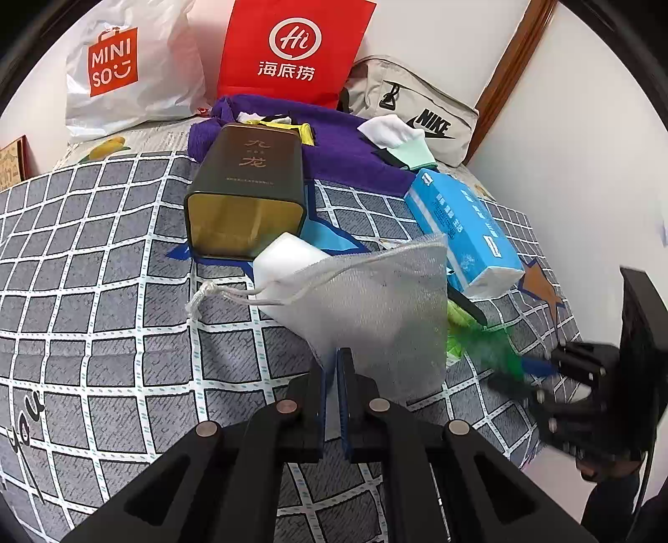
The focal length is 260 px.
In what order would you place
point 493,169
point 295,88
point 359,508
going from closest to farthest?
point 359,508 → point 295,88 → point 493,169

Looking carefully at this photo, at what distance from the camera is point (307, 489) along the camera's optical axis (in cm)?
11.0

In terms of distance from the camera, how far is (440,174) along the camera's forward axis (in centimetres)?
27.5

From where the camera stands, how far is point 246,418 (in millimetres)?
124

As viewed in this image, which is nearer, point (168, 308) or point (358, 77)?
point (168, 308)

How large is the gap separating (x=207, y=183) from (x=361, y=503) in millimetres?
216

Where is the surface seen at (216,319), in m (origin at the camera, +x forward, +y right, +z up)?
(0.152, -0.073, -0.019)

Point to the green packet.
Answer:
(484,338)

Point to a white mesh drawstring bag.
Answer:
[375, 301]

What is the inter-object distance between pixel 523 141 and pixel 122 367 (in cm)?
91.5

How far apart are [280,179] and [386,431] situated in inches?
6.10

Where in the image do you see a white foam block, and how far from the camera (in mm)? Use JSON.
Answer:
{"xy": [287, 258], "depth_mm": 127}

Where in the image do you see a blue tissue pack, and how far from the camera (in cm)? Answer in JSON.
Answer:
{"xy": [464, 230], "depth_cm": 22.3}

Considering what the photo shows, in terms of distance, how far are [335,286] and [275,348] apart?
0.212ft

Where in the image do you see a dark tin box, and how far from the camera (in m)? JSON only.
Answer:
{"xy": [246, 188], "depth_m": 0.143}

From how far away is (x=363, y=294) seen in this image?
0.388 feet

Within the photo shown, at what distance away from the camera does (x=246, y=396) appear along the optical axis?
134mm

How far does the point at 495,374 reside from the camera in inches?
7.80

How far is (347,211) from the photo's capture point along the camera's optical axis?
0.829 ft

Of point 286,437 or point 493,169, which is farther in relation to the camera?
point 493,169

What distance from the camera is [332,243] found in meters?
0.224

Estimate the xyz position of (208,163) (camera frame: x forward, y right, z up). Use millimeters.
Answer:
(148, -84, 88)
